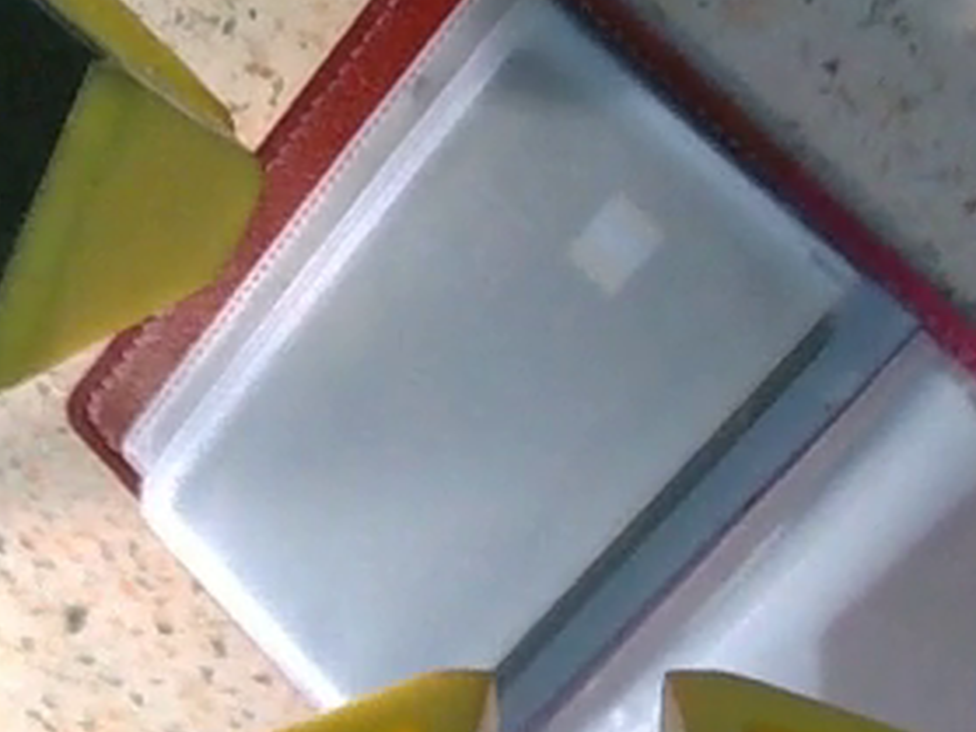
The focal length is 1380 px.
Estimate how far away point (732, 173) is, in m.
0.166
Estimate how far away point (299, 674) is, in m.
0.190
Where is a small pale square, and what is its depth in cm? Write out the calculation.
Location: (613, 243)
Edge pixels: (587, 275), (645, 210)
Size in pixels = √((645 − 587)² + (275 − 210)²) = 87 px
True size ≈ 1.1 cm
Depth = focal length × true size ÷ size in pixels = 1380 × 1.1 ÷ 87 = 17.4 cm
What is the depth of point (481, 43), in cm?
17.7
